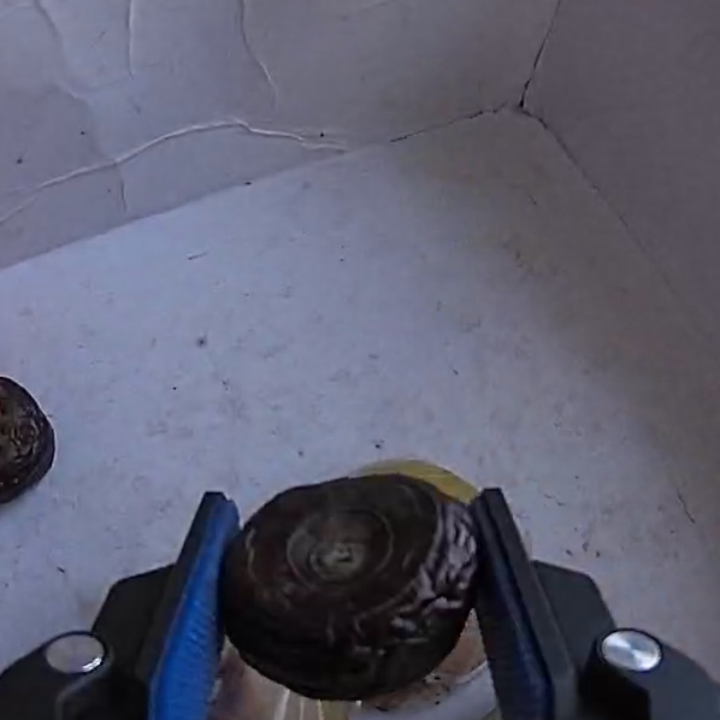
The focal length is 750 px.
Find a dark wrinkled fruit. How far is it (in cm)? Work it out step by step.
Position in the image: (348, 584)
Edge pixels: (223, 575), (473, 596)
Span in the image = √((473 - 223)² + (596 - 575)²) = 251 px
Real span ≈ 3.5 cm
Distance from the camera = focal length × real span / span in the image = 750 × 3.5 / 251 = 10.5 cm
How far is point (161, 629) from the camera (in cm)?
8.3
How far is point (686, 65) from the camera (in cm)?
20.5
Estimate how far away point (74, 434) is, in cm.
20.4
